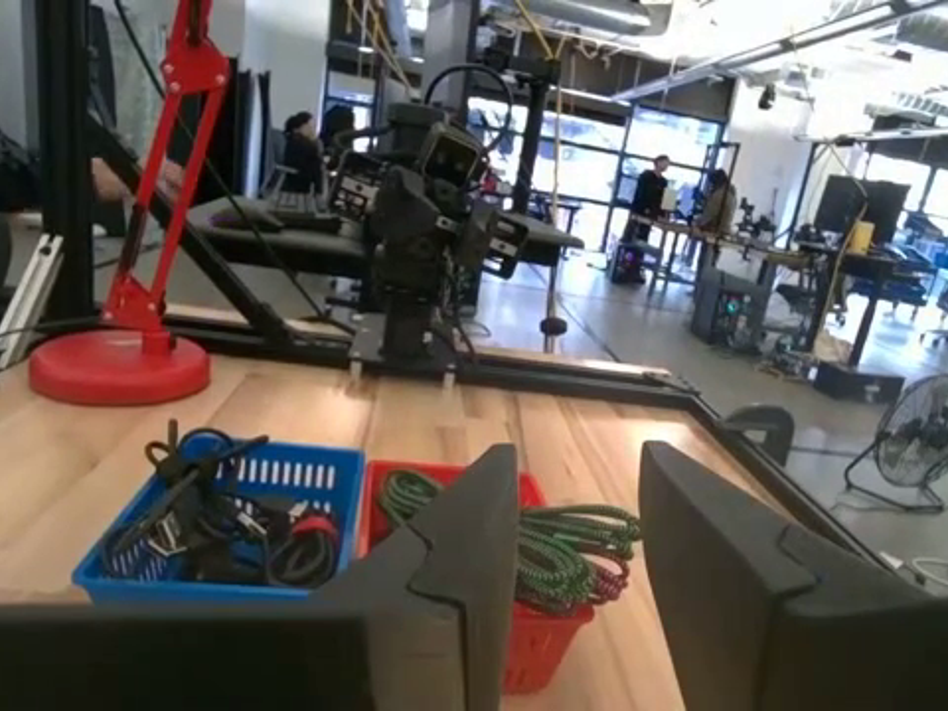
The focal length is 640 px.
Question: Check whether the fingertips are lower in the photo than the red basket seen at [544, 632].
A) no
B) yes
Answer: A

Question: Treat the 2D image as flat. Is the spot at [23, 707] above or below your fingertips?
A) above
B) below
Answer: B

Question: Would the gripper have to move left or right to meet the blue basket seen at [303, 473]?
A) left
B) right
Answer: A

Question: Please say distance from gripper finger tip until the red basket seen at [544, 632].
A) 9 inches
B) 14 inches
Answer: A

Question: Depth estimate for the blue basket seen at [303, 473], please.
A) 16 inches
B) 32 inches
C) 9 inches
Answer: A

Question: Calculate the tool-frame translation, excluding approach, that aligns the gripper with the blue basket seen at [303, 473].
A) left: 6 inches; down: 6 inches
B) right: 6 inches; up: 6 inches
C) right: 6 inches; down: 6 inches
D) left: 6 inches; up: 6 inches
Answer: A

